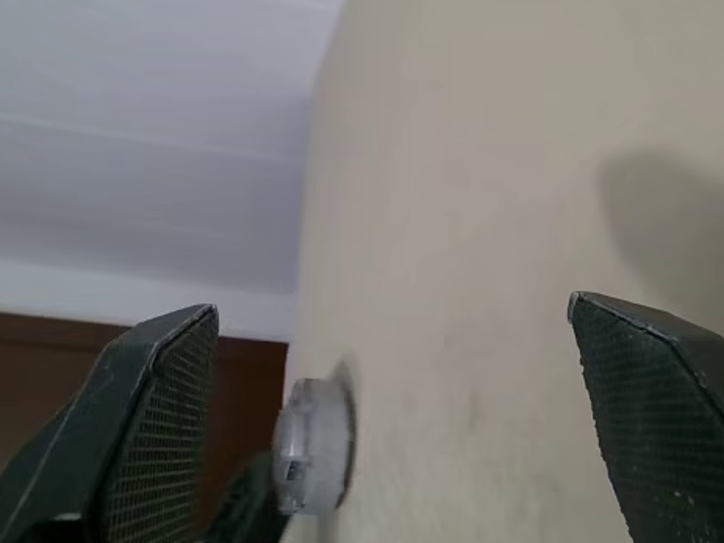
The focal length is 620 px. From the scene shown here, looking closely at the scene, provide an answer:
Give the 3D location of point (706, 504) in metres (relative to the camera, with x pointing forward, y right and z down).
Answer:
(0.068, 0.037, 0.025)

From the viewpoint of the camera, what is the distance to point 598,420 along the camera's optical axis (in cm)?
9.7

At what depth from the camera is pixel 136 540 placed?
0.212 feet

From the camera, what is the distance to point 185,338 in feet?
0.279

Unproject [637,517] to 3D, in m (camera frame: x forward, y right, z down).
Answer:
(0.083, 0.036, 0.032)

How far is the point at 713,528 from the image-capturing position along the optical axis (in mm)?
67

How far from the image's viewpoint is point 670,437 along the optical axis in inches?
2.94

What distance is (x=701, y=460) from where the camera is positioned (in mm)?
69

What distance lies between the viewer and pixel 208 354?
98 mm

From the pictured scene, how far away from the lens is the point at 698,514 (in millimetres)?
69

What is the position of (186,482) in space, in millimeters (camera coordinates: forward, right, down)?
(82, -24, 29)

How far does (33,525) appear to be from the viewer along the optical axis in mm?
56
